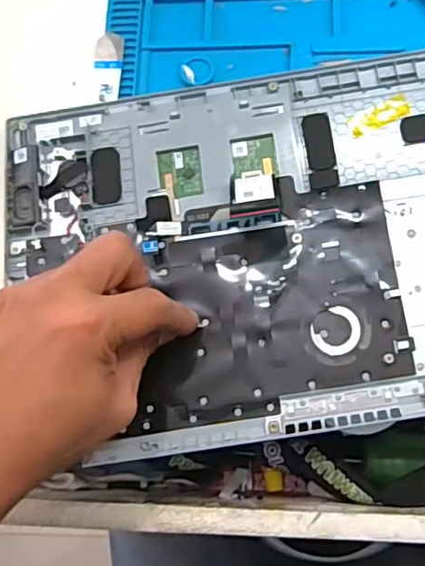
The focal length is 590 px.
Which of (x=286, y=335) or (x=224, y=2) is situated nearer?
(x=286, y=335)

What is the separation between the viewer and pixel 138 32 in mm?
435

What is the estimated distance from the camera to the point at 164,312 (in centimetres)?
32.0

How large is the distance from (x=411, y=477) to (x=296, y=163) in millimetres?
231

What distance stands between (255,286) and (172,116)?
0.132m

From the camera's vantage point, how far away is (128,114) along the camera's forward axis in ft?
1.351

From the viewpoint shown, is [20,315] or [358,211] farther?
[358,211]

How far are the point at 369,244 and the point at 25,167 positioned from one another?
233mm

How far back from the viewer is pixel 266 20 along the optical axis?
0.419 m

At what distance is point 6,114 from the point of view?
1.426ft

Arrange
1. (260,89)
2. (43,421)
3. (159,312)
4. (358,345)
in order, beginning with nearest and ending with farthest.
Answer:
(43,421)
(159,312)
(358,345)
(260,89)

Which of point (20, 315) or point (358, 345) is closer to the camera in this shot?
point (20, 315)

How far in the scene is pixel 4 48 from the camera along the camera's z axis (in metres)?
0.451

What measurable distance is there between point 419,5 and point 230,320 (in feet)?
0.865

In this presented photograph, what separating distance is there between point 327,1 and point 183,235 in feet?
0.667

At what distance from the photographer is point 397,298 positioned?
351 mm

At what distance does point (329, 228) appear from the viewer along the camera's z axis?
1.209 feet

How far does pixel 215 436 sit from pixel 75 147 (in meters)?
0.213

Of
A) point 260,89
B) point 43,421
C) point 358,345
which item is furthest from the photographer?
point 260,89

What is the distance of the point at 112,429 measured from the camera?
31.0cm

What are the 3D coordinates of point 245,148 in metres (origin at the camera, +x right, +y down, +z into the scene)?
(0.023, -0.091, 0.393)

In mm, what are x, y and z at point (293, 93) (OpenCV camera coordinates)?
(55, -129, 391)

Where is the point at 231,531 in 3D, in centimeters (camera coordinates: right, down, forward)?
(1.3, 15.0, 36.4)
